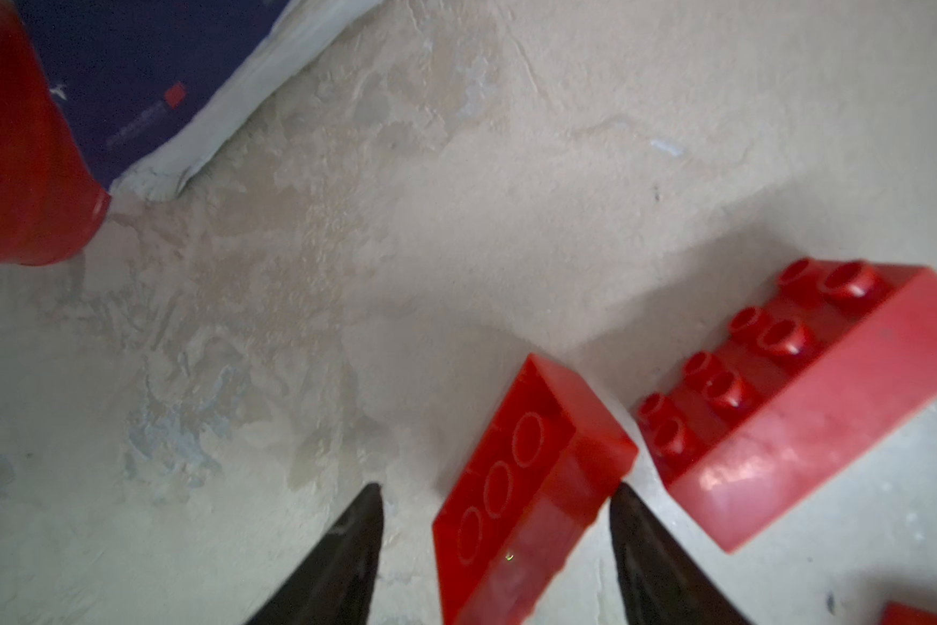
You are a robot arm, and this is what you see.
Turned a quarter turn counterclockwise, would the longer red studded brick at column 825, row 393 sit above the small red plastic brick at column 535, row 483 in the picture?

yes

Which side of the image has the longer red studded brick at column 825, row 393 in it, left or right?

right

